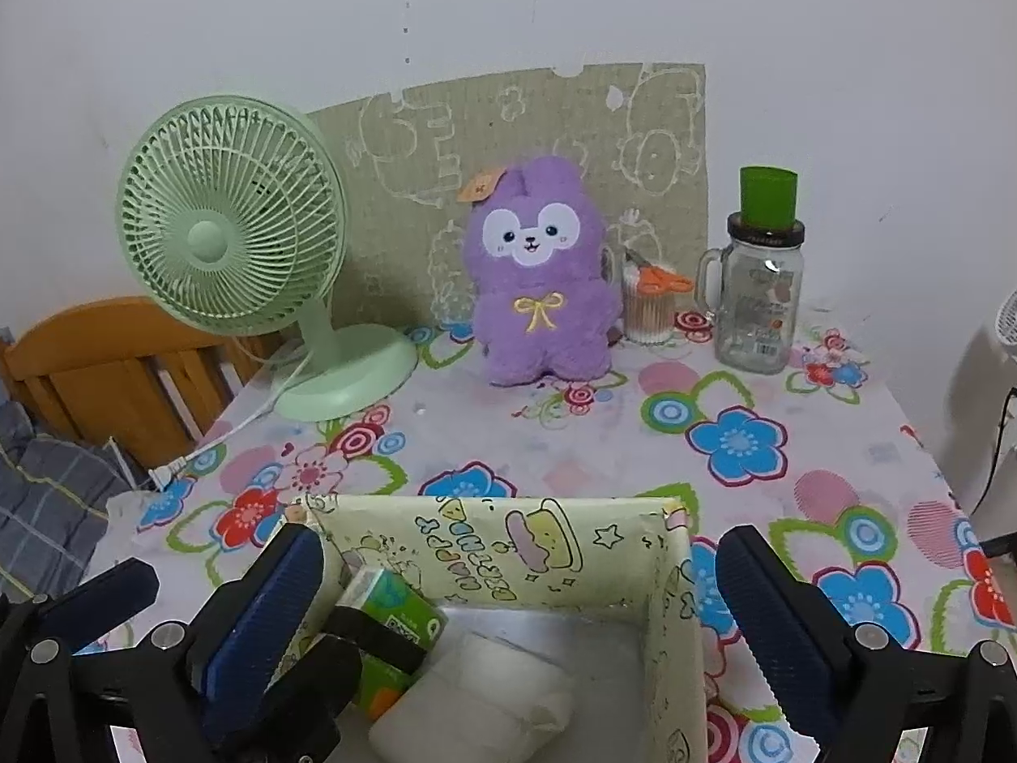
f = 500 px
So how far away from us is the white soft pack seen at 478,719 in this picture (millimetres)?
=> about 190 millimetres
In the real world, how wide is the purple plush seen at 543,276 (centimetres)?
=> about 12.2 centimetres
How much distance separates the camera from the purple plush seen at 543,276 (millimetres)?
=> about 432 millimetres
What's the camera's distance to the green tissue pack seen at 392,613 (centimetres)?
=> about 23.1 centimetres
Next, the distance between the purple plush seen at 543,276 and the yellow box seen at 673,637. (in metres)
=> about 0.330 metres
